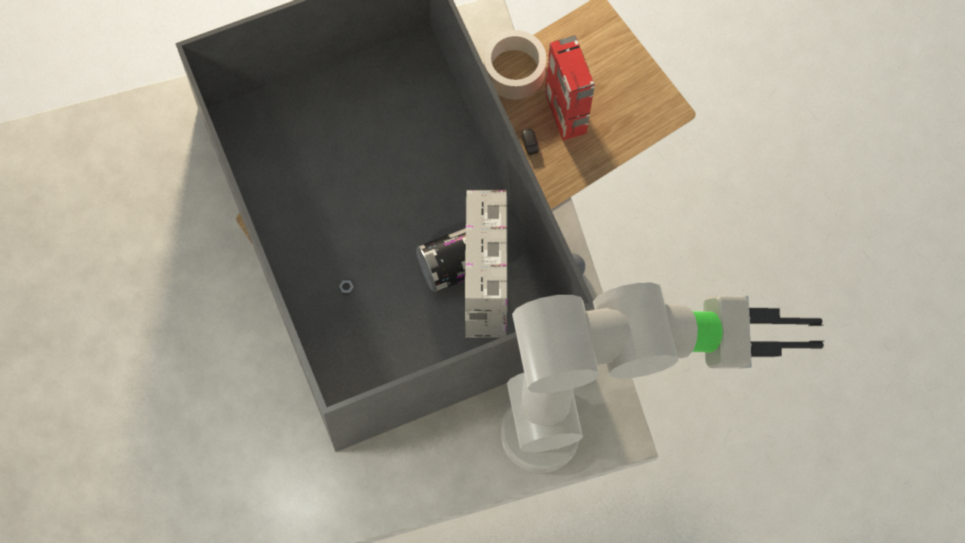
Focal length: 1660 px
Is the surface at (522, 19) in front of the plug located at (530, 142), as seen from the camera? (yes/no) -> No.
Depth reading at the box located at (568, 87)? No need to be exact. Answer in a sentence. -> The distance between the lens and the box located at (568, 87) is 2.4 metres.
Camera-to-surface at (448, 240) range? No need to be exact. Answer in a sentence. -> The camera sees the surface at (448, 240) at a depth of 2.5 metres.
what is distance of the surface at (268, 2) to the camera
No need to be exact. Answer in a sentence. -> The picture puts the surface at (268, 2) at a depth of 3.4 metres.
